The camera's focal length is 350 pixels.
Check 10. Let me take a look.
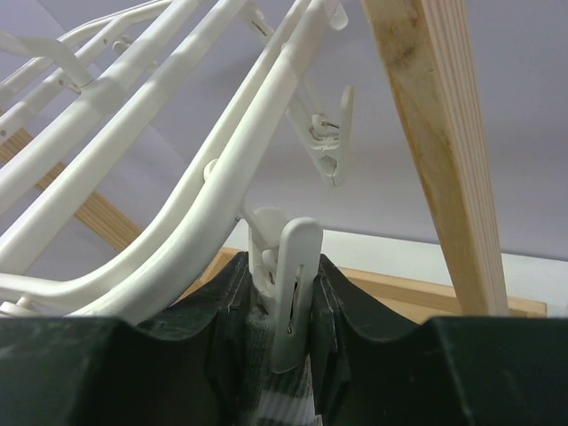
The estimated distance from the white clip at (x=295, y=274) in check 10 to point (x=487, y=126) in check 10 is 0.355 metres.
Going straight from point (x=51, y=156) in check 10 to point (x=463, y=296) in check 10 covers 0.267 metres.
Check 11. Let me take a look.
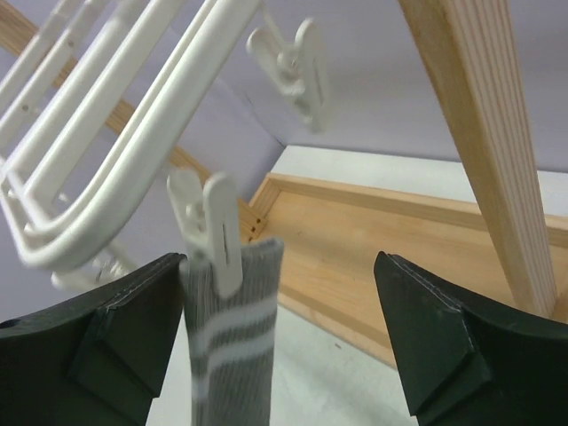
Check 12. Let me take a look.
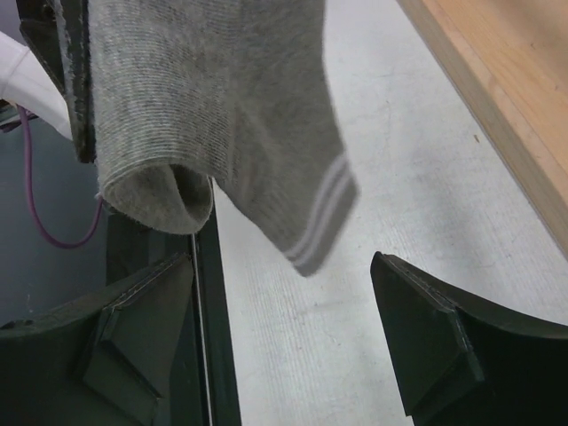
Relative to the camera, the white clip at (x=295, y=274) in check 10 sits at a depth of 0.112 metres.
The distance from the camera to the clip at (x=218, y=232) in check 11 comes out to 0.132 metres.
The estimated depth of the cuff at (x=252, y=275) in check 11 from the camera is 0.152 metres.
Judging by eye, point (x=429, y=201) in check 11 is 0.504 metres from the camera.
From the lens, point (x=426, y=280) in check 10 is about 0.540 metres away.
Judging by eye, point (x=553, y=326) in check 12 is 0.070 metres from the camera.
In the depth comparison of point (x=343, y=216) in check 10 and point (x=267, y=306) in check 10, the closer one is point (x=267, y=306) in check 10.
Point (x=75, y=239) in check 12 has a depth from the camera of 0.549 metres.
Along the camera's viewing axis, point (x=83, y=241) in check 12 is 0.539 metres out.
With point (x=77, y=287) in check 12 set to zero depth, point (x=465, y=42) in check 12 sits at -0.095 metres.
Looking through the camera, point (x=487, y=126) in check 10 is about 0.370 metres away.
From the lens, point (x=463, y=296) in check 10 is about 0.198 metres away.
